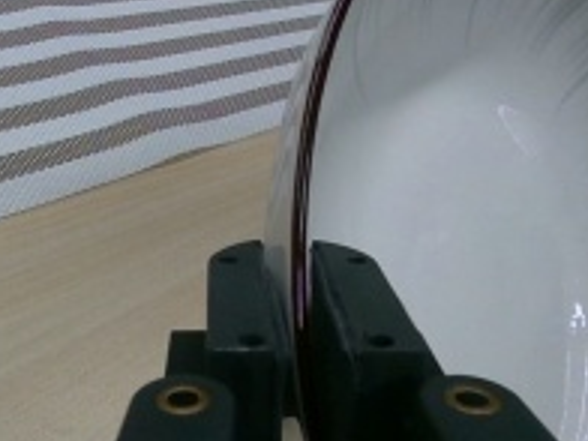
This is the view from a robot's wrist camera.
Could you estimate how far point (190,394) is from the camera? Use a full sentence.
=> The estimated depth of point (190,394) from the camera is 70 millimetres.
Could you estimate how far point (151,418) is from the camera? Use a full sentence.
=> The estimated depth of point (151,418) from the camera is 64 millimetres.
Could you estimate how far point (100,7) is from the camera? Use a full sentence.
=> The estimated depth of point (100,7) from the camera is 317 millimetres.
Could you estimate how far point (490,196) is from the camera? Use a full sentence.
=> The estimated depth of point (490,196) from the camera is 184 millimetres.
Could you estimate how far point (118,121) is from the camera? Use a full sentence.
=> The estimated depth of point (118,121) from the camera is 261 millimetres.
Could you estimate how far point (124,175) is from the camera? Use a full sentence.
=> The estimated depth of point (124,175) from the camera is 242 millimetres.
